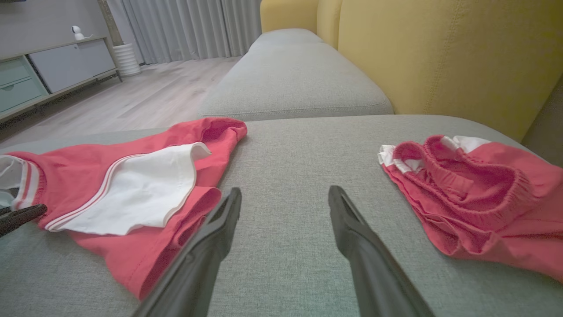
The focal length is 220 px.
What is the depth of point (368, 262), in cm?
6.8
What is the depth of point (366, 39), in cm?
81.9
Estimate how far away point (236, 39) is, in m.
3.274
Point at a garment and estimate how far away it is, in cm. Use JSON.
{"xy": [88, 175], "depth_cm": 25.1}
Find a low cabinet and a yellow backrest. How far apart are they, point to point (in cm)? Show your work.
Low cabinet: at (53, 66), depth ≈ 174.8 cm
Yellow backrest: at (440, 53), depth ≈ 43.6 cm
Gap across the image ≈ 240.2 cm
Depth gap = 174.8 - 43.6 = 131.2 cm
Straight-line distance = √(gap across the image² + depth gap²) = √(240.2² + 131.2²) = 273.7 cm
